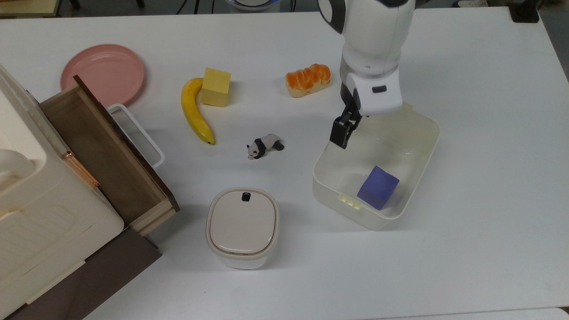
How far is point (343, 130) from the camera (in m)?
0.69
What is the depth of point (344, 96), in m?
0.68
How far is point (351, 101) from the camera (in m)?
0.67
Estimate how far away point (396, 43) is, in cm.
53.7
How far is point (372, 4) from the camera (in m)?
0.49
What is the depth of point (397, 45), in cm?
54.1
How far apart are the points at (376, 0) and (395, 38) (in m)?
0.06
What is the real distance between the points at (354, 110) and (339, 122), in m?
0.03
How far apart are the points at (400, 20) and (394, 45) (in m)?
0.04
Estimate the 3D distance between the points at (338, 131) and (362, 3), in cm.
25.2
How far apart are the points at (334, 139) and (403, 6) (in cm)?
28.7
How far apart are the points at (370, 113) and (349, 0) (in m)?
0.16
